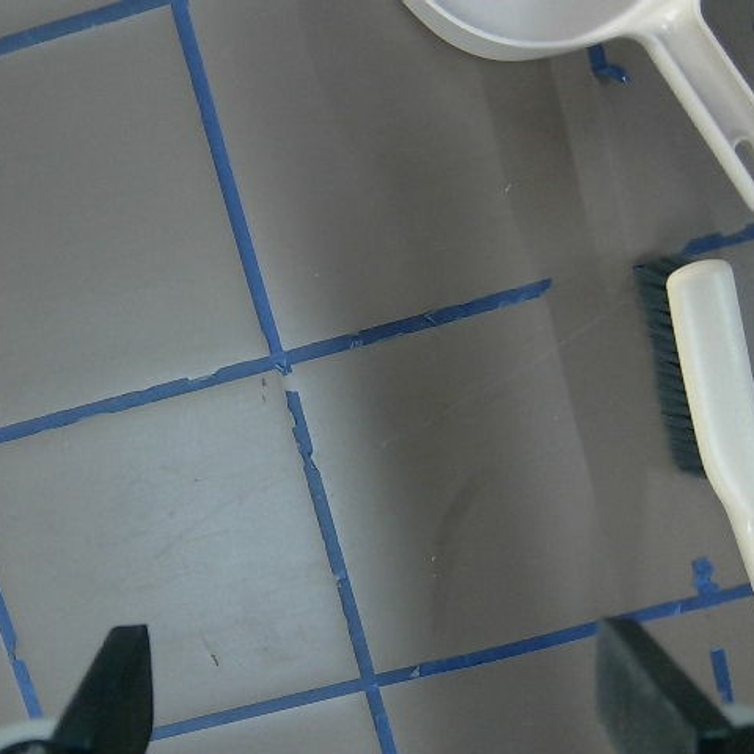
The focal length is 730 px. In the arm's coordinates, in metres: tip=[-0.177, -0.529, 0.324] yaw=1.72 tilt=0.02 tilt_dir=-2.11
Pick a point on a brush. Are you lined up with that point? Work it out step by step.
Brush: at (690, 299)
Where the gripper would land: (344, 417)
Gap right in the picture ≈ 0.199 m
Gap up in the picture ≈ 0.074 m
Picture right, in the arm's axes = (cos(yaw), sin(yaw)) = (cos(1.72), sin(1.72)) = (-0.149, 0.989)
Picture up, in the arm's axes = (-sin(yaw), cos(yaw)) = (-0.989, -0.149)
Move = gap right · picture right + gap up · picture up = 0.199 · (-0.149, 0.989) + 0.074 · (-0.989, -0.149) = (-0.103, 0.186) m
Target = tip + move = (-0.177, -0.529) + (-0.103, 0.186) = (-0.280, -0.343) m
Length of the move = √((-0.103)² + 0.186²) = 0.213 m
Lined up (within 0.02 m)? 0.213 ≥ 0.02, so no
